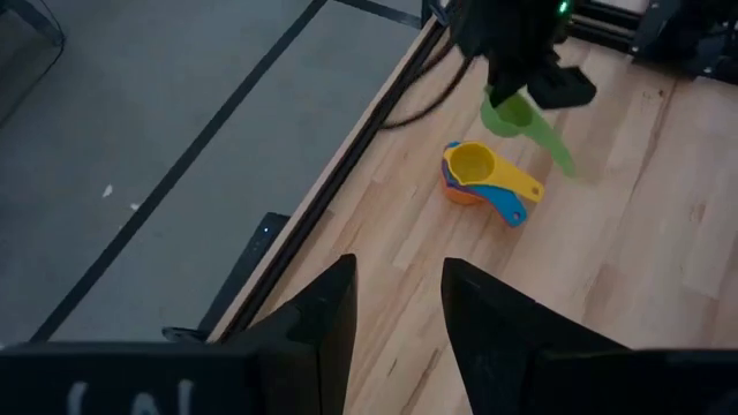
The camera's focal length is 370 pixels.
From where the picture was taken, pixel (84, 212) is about 63.0 inches away.
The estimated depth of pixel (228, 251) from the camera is 57.7 inches.
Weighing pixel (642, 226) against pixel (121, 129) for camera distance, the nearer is pixel (642, 226).
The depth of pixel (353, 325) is 3.7 inches.
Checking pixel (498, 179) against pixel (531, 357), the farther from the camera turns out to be pixel (498, 179).
